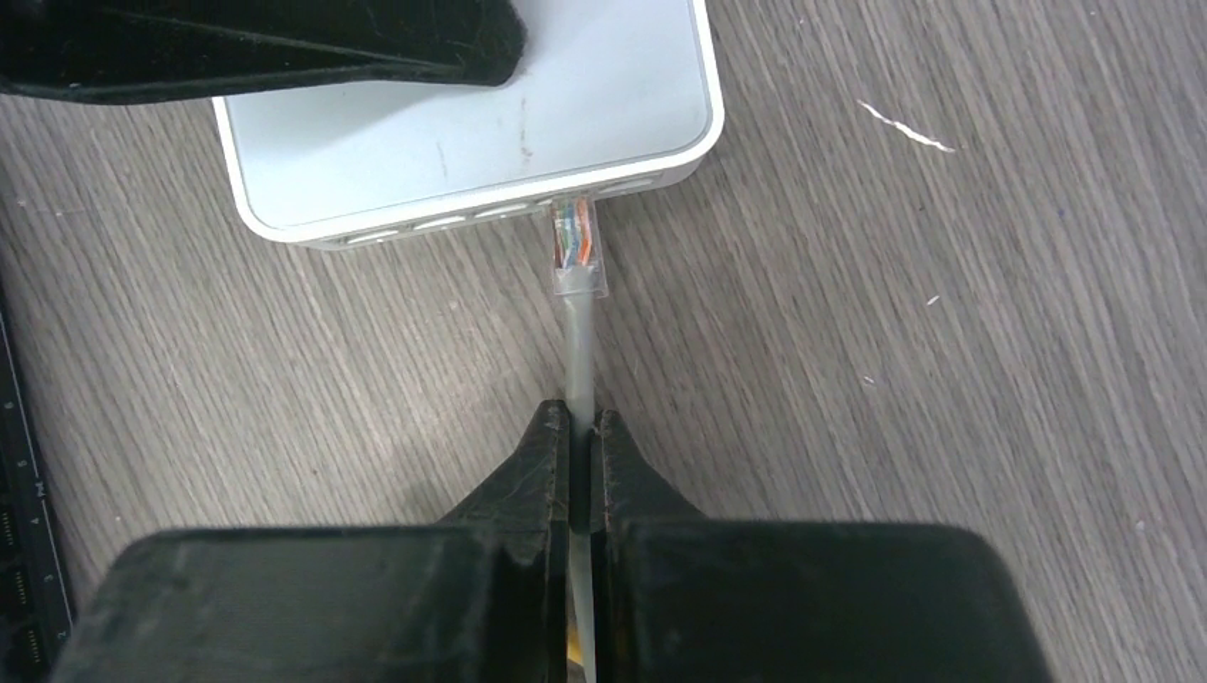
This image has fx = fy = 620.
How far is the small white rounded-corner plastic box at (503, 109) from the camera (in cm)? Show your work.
Real size ≈ 9.7 cm
Endpoints: (228, 164), (716, 68)
Size in pixels = √((716 - 228)² + (164 - 68)²) = 497 px
Distance from the camera = focal length × real size / size in pixels = 620 × 9.7 / 497 = 12.1 cm
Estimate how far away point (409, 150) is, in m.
0.120
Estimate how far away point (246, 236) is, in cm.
14.9
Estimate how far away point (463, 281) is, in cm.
15.0
